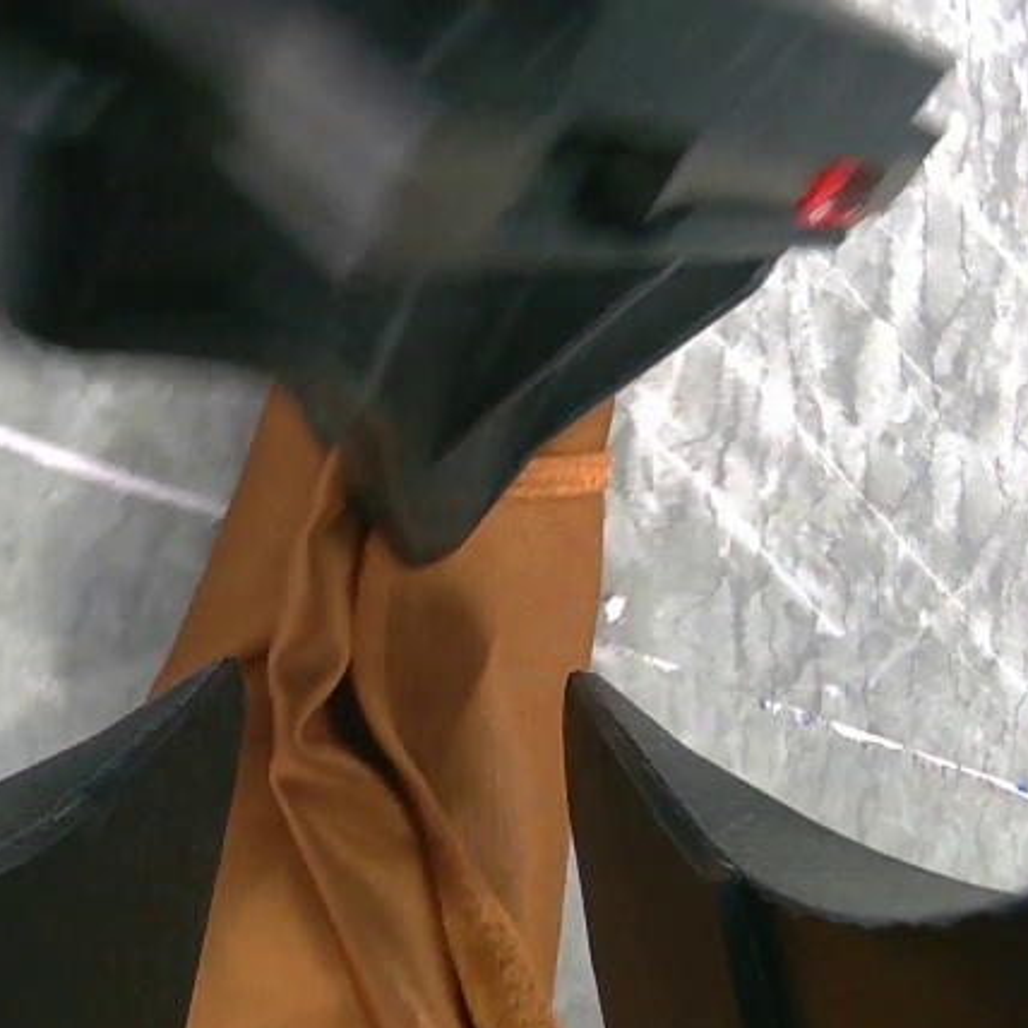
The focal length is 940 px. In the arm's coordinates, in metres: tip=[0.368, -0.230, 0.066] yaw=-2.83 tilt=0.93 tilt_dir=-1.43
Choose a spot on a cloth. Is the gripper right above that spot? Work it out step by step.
Cloth: pixel (375, 983)
Where the gripper would land: (374, 680)
Gap right in the picture: about 0.001 m
Gap up in the picture: about -0.057 m
Picture right, in the arm's axes = (cos(yaw), sin(yaw)) = (cos(-2.83), sin(-2.83)) = (-0.952, -0.307)
Picture up, in the arm's axes = (-sin(yaw), cos(yaw)) = (0.307, -0.952)
Move = gap right * picture right + gap up * picture up = 0.001 * (-0.952, -0.307) + (-0.057) * (0.307, -0.952) = (-0.018, 0.054) m
Goal = tip + move = (0.368, -0.230) + (-0.018, 0.054) = (0.350, -0.176) m
Distance to move = sqrt((-0.018)^2 + 0.054^2) = 0.057 m
Lined up (within 0.02 m)? 0.057 >= 0.02, so no
